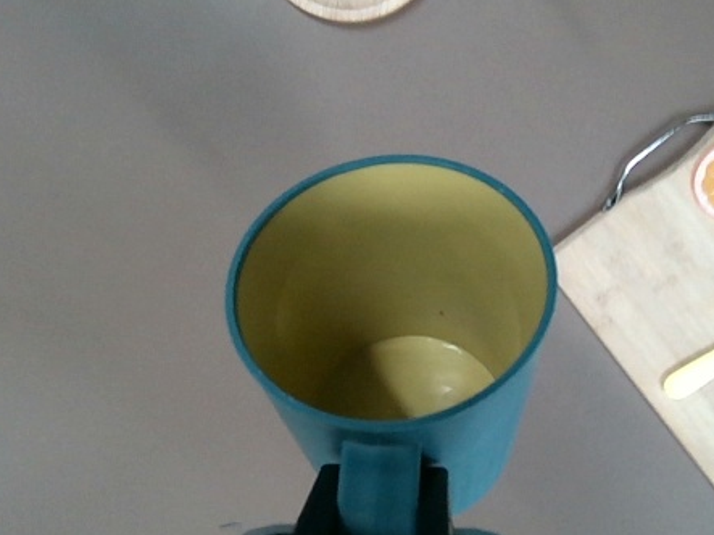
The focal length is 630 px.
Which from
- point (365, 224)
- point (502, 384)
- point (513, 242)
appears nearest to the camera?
point (502, 384)

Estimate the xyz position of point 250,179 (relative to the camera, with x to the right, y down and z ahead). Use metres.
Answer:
(-0.078, -0.065, 0.481)

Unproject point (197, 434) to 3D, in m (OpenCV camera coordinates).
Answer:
(-0.132, 0.140, 0.533)

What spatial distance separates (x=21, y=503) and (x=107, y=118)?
1.127ft

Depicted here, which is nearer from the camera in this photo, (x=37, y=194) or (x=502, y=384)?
(x=502, y=384)

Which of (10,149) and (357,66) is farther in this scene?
(10,149)

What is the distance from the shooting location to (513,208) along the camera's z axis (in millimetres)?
157

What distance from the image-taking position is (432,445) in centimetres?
14.0

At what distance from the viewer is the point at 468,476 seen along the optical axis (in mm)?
167

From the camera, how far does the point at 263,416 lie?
523 millimetres

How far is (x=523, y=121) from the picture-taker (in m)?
0.450

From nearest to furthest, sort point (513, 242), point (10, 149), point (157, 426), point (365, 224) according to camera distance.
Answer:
1. point (513, 242)
2. point (365, 224)
3. point (10, 149)
4. point (157, 426)

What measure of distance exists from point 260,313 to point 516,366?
0.072m

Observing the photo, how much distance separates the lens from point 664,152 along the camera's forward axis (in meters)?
0.439

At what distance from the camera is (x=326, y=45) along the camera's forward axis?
0.454 meters

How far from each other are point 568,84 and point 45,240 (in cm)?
41.2

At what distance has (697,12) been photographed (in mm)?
421

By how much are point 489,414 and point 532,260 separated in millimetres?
41

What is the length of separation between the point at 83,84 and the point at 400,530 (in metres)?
0.447

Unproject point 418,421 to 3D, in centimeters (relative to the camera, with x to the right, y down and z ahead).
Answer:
(1.3, 3.3, 13.2)

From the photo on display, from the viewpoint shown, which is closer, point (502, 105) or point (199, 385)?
point (502, 105)

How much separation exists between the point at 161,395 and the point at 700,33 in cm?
49.7

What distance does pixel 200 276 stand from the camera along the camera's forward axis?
50.2 cm
